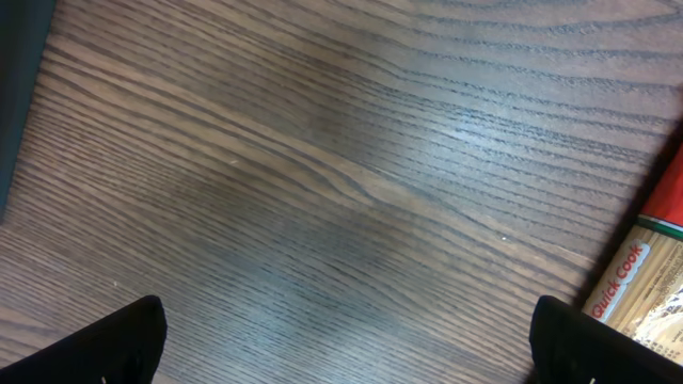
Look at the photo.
What's the length of the vector from the surface at (165, 41) to the surface at (306, 127) in millimetres? Just the number.
85
please estimate depth for the surface at (113, 52)
I need it in millimetres. Just the number.
179
dist the surface at (169, 72) to the surface at (577, 326) in millimetres? Just the number.
197
Kindly provide the distance between the surface at (113, 52) and the surface at (224, 187). I need it in millimetres. Just the number.
90
What's the camera's distance to the surface at (169, 72) in millimetres? Just the number.
178
